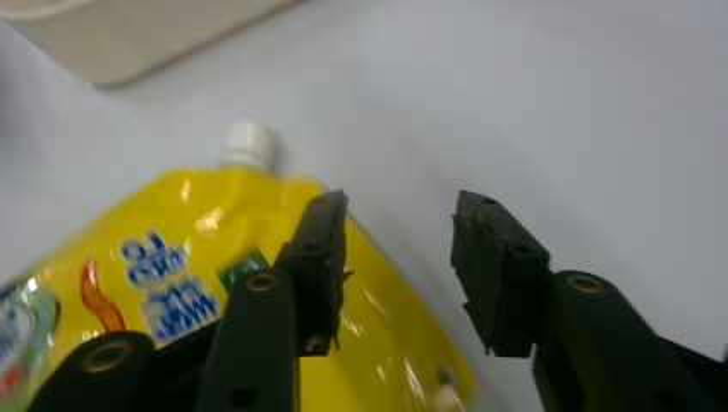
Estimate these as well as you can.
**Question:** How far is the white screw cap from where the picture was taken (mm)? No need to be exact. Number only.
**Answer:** 168

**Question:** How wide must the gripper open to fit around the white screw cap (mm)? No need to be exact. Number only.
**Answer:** 24

